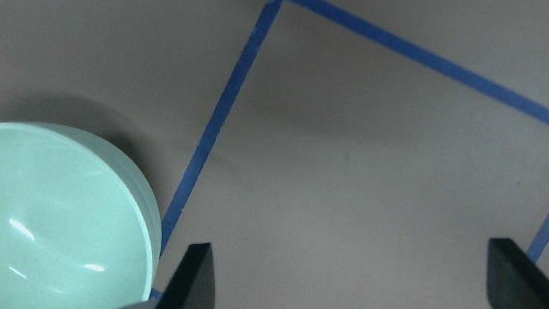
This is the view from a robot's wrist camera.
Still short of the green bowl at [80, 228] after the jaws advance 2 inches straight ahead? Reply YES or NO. YES
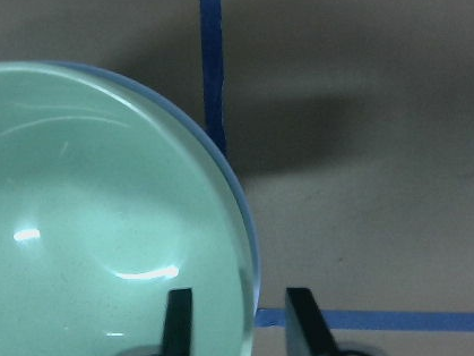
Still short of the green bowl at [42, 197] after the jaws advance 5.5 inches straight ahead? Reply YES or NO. NO
